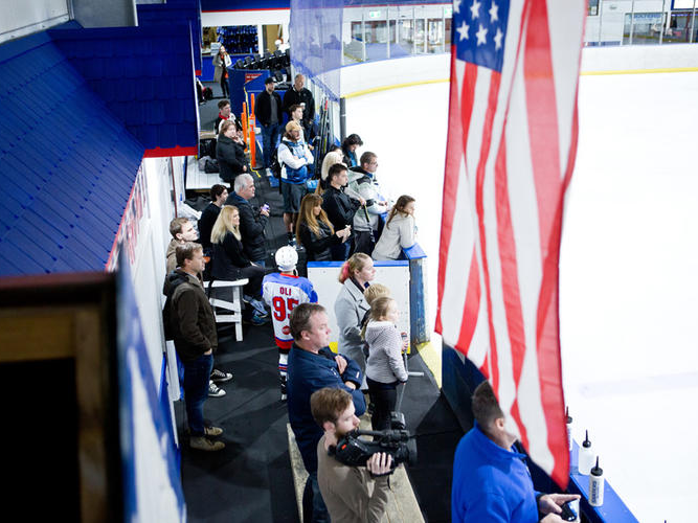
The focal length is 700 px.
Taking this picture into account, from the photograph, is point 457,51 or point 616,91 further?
point 616,91

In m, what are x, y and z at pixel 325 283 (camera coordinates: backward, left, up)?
(-6.74, 0.22, -0.22)

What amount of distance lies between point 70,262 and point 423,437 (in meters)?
3.61

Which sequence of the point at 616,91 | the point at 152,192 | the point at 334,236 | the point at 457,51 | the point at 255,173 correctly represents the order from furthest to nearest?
the point at 616,91
the point at 255,173
the point at 334,236
the point at 152,192
the point at 457,51

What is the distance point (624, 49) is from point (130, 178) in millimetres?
24178

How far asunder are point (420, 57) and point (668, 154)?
451 inches

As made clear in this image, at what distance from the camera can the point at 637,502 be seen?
4.64 m

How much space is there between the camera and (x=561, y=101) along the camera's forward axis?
181 centimetres

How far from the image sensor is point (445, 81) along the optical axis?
24.5 m

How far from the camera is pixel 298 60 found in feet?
45.3

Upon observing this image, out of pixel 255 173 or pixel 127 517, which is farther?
pixel 255 173

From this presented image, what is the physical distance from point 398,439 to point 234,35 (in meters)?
27.9

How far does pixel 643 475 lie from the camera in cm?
492

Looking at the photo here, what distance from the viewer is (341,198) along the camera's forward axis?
301 inches

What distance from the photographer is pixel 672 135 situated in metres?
15.4

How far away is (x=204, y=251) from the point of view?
26.2 feet

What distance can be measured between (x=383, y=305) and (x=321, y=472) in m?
1.73

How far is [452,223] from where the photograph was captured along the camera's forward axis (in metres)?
2.69

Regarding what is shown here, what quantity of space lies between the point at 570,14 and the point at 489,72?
531 mm

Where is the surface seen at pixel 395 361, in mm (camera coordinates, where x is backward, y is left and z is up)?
(-4840, -318, -691)

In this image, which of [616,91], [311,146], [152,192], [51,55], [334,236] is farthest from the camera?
[616,91]

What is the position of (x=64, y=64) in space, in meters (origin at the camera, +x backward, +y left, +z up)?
(-5.01, 2.06, 1.43)

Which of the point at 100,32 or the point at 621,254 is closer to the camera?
the point at 100,32
